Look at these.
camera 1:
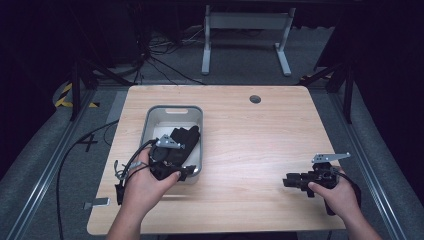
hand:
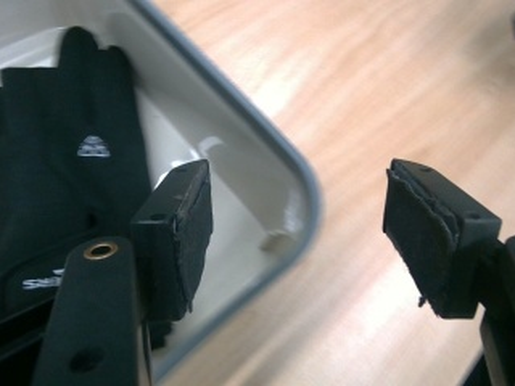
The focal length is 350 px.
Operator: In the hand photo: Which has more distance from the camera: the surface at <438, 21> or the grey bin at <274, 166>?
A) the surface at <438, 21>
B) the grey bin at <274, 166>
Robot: A
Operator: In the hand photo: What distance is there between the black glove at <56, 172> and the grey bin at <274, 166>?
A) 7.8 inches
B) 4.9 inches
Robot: B
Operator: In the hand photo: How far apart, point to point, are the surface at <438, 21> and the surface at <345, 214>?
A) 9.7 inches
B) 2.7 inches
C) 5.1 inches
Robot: A
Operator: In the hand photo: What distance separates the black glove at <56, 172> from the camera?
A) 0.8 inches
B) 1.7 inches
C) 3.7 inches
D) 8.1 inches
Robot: D
